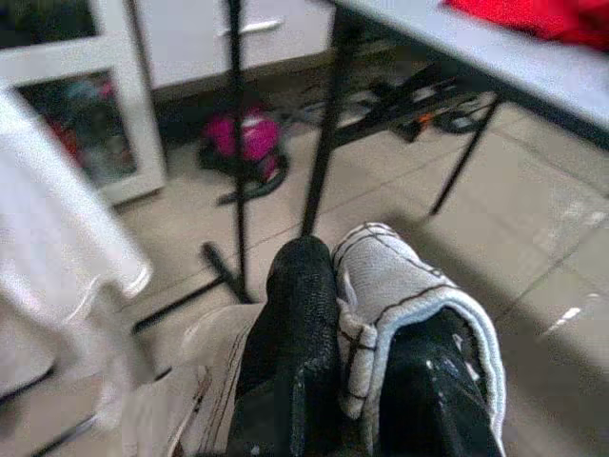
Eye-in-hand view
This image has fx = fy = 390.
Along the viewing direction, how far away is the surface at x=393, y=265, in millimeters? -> 76
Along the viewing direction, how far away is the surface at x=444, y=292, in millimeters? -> 63
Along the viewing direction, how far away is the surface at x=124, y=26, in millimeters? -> 788
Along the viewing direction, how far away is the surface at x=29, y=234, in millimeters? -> 313
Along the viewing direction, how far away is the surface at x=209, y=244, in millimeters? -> 973
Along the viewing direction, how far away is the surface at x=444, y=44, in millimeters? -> 367
